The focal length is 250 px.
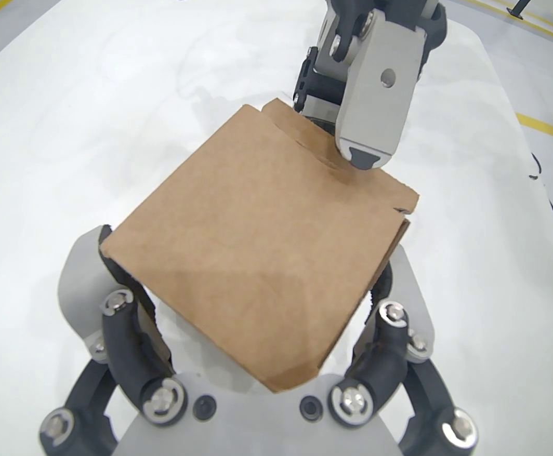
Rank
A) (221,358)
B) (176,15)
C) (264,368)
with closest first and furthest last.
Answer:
1. (264,368)
2. (221,358)
3. (176,15)

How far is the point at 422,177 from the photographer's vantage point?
0.782ft

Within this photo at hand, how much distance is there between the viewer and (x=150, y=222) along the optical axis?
0.082 metres

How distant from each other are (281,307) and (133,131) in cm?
19.8

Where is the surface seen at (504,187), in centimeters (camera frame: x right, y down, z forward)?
(23.6, -4.2, 25.7)

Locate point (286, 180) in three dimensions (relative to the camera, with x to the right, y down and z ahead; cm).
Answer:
(0.4, -1.9, 10.0)

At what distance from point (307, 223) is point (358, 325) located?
4.11 inches

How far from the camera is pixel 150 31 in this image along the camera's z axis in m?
0.258

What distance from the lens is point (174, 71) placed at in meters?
0.237

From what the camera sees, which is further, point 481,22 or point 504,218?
point 481,22

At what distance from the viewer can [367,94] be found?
0.080 metres

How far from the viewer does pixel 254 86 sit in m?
0.248

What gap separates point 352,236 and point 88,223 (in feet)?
0.548

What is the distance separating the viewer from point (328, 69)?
13.5cm

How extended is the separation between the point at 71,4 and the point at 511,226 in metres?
0.535

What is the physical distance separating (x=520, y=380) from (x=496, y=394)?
0.089 feet

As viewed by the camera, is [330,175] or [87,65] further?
[87,65]

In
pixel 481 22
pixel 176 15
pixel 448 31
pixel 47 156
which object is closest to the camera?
pixel 47 156

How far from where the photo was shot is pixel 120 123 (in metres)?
0.198

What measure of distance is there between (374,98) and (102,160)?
0.632 feet

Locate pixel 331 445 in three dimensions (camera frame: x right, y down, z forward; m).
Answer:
(0.012, 0.047, 0.051)

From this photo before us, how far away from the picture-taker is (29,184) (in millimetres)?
160
